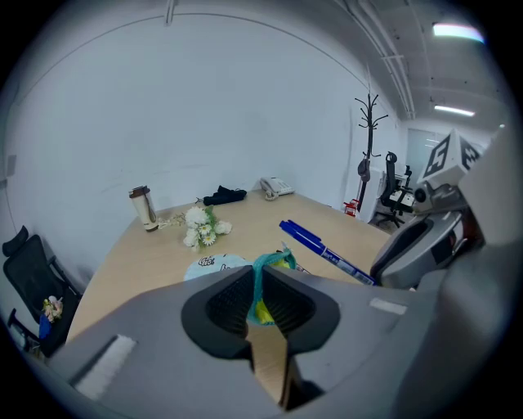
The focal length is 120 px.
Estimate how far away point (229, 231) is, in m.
0.410
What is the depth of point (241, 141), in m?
0.715
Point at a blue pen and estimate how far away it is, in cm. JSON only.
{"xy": [309, 239], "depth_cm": 11.2}
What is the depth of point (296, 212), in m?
0.536
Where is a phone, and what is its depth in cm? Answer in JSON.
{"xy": [274, 186], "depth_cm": 73.8}
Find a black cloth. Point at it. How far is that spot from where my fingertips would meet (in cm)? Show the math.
Where the fingertips would meet: pixel (267, 264), depth ≈ 11.0 cm
Black cloth: pixel (224, 195), depth ≈ 70.9 cm
Forward = object depth − fingertip depth = 70.9 − 11.0 = 59.9 cm
Right of the fingertips ≈ -21.5 cm
Down from the fingertips ≈ -12.2 cm
Straight-line distance = √(forward² + right² + down²) = √(59.9² + (-21.5)² + (-12.2)²) = 64.8 cm
